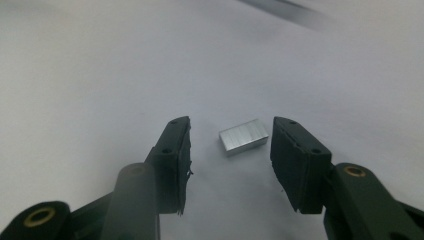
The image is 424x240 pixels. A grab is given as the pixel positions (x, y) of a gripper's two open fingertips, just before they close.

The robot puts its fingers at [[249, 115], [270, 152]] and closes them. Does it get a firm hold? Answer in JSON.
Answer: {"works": true}

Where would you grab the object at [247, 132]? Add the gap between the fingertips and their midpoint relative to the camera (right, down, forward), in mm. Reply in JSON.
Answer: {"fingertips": [[230, 113], [257, 167]], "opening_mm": 36, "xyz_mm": [17, 11, 122]}

